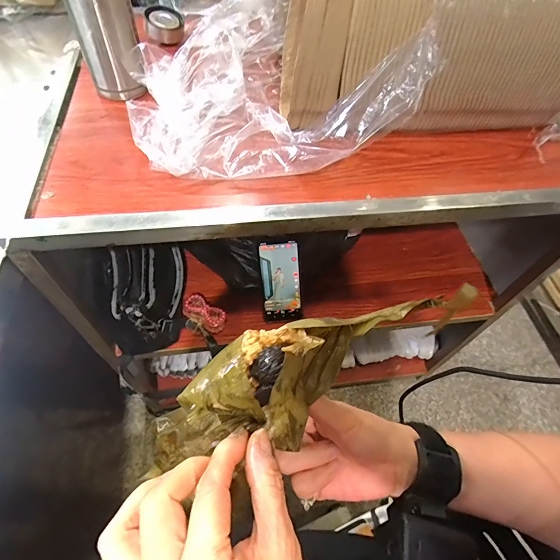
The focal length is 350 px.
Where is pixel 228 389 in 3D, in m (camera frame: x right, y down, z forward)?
(-0.029, 0.062, 0.199)

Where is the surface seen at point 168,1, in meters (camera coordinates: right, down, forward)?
(-0.212, -0.529, 0.673)

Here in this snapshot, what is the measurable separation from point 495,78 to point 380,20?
204 millimetres

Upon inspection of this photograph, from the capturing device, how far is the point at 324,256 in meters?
0.751

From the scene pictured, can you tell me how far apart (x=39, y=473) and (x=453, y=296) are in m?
1.094

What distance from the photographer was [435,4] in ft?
1.327

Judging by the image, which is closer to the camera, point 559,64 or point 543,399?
point 559,64

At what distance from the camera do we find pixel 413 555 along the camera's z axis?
0.786ft

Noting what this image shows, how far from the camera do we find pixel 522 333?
47.84 inches

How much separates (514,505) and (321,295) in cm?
48.8

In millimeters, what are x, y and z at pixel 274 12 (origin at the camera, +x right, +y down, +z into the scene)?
(-9, -415, 549)

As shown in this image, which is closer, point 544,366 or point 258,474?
point 258,474

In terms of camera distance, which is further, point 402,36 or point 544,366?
point 544,366

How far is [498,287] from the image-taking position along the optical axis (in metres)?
0.827

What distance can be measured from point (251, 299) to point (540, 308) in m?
1.072

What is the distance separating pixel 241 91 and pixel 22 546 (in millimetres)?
1087

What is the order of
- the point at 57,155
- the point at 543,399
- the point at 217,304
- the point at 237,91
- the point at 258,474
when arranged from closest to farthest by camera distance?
1. the point at 258,474
2. the point at 57,155
3. the point at 237,91
4. the point at 217,304
5. the point at 543,399

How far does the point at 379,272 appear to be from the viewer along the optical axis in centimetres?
79.2

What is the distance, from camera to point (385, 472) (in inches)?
10.32

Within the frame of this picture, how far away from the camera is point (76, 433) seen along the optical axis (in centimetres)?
95.8

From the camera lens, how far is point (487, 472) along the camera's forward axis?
0.911ft

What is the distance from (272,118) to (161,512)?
0.455 meters

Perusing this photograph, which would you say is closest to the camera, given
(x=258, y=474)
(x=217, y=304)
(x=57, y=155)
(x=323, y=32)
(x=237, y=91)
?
(x=258, y=474)
